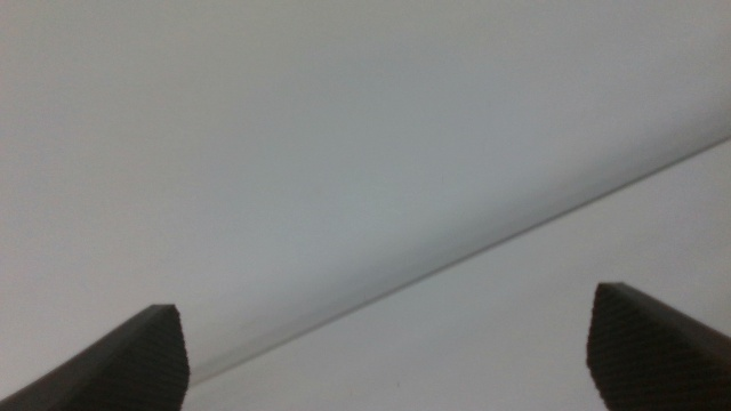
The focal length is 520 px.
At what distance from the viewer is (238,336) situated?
728 millimetres

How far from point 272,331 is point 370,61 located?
40.9cm

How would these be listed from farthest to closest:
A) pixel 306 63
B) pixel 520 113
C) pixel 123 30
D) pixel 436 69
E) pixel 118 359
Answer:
pixel 520 113 > pixel 436 69 > pixel 306 63 > pixel 123 30 > pixel 118 359

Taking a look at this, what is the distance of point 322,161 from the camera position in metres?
0.635

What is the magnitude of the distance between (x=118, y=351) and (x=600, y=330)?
0.098 m

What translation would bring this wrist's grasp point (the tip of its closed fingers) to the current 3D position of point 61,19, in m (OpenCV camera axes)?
(-0.260, -0.187, 0.317)

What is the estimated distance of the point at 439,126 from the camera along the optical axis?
2.218ft

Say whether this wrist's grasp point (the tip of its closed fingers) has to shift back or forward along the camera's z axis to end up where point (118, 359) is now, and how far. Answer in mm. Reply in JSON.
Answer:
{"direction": "back", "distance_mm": 25}

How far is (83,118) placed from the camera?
0.487m

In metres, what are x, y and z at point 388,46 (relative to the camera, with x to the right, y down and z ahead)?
(0.026, -0.179, 0.581)

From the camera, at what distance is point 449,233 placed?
2.586 ft

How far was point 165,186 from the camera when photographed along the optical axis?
56.1cm

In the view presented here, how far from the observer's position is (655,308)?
0.321 feet

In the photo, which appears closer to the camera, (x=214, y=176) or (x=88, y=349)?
(x=88, y=349)

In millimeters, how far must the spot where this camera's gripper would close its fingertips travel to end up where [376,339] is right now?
565

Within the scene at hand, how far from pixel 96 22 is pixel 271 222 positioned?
29.4 cm

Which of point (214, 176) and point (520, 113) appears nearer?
point (214, 176)

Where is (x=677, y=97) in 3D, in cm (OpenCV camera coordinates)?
(48.0, -16.6, 79.9)

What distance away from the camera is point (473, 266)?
2.427 ft

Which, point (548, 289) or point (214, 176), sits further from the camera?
point (548, 289)

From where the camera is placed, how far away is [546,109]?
729mm

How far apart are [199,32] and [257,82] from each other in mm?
76

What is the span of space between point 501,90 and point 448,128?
0.283 ft

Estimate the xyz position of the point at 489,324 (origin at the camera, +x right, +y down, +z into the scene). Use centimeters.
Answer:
(15.6, 15.0, 65.3)

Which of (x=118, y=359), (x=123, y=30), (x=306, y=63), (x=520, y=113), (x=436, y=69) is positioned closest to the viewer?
(x=118, y=359)

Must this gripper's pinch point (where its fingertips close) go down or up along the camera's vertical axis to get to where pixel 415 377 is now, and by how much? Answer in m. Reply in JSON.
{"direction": "down", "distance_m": 0.172}

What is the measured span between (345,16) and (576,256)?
1.462 feet
